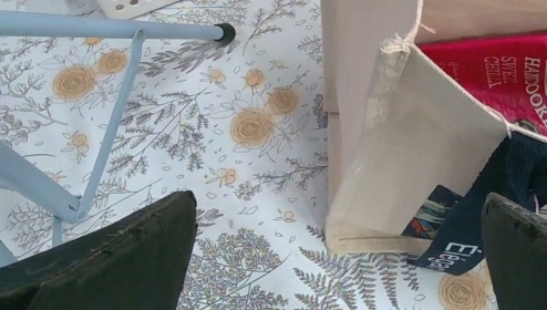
**Which is nearer in depth, the spot at 1,99 or the spot at 473,145?**
the spot at 473,145

**Which is nearer in depth, the spot at 181,197 or the spot at 127,208?**
the spot at 181,197

**Which is nearer in depth, the spot at 483,142 or the spot at 239,257?**
the spot at 483,142

**Give me the range from the camera to the spot at 452,295.**
about 37.7 cm

**What is the distance between the spot at 1,99 and the spot at 473,145, measured point to point?**
about 45.5 cm

**Distance, the spot at 181,197 to the spot at 452,295?**
about 30.9 cm

